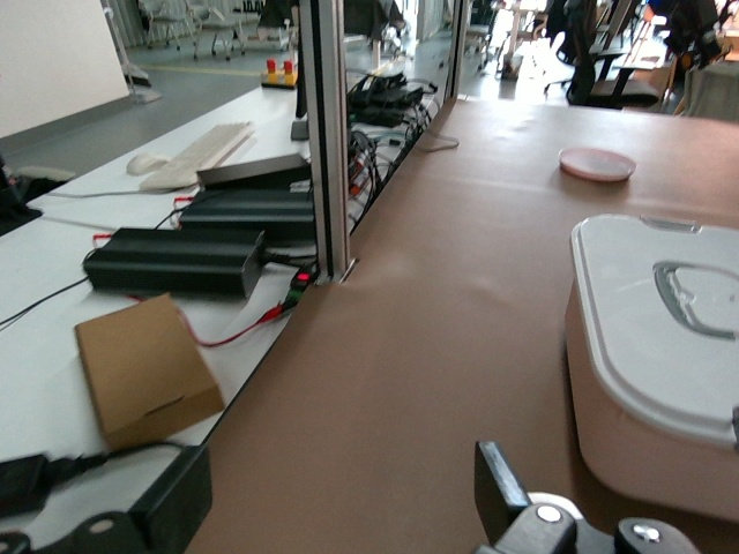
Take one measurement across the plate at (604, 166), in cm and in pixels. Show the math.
Physical size ≈ 17.2 cm
Opposite edges: (559, 158), (633, 170)
Size in the image = √((633 - 559)² + (170 - 158)²) = 75 px
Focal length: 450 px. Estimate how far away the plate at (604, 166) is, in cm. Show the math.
Distance = focal length · physical size / size in the image = 450 · 17.2 / 75 = 103.2 cm
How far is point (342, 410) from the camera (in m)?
0.515
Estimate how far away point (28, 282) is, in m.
0.712
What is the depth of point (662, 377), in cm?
35.0
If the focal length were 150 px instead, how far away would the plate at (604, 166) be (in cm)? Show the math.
Distance = focal length · physical size / size in the image = 150 · 17.2 / 75 = 34.4 cm
